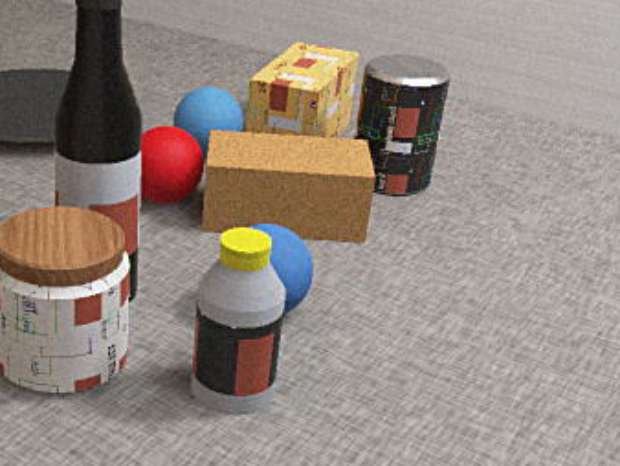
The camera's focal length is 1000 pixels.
Operator: What's the depth of the ball located at (208,114) in this frame in centimetres? Number only.
Robot: 92.5
Operator: Could you work out the distance between the surface at (309,237) and the ball located at (208,114) in centimetres? Number only.
Robot: 16.9
Operator: I want to know how far the can located at (402,120) is from the camera. [centimetres] Number only.
Robot: 89.3
Operator: Find the distance between the surface at (288,110) and the camera. [centimetres] Number only.
Robot: 94.8
Operator: Depth to the surface at (239,153), please. [centimetres] Number only.
Robot: 83.1
